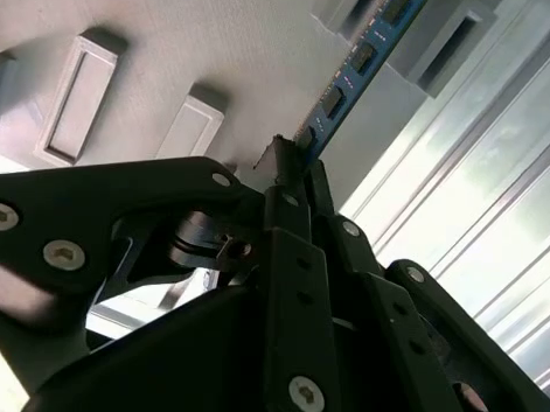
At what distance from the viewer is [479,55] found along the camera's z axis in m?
0.198

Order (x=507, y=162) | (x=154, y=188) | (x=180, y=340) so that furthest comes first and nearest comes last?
(x=507, y=162) → (x=154, y=188) → (x=180, y=340)

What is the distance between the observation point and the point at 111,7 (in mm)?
177

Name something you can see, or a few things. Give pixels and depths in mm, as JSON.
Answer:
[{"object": "fixture plate", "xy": [179, 8], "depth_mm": 179}]

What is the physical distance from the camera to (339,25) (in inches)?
6.50

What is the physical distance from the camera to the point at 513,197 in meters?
0.235

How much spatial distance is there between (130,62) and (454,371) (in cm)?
16.2

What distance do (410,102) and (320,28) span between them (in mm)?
51

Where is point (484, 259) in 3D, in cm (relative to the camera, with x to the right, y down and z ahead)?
(11.3, 2.9, 25.4)

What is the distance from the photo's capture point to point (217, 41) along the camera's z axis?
0.185m

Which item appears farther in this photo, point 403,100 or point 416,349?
point 403,100

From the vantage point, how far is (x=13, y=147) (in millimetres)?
206

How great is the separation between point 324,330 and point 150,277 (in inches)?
1.85

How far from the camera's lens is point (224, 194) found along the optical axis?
0.370ft

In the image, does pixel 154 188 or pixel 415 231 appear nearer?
pixel 154 188

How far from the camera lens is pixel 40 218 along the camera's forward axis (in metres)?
0.079

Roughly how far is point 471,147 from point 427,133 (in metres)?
0.023

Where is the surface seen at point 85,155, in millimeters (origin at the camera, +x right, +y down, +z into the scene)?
(-88, -23, 210)
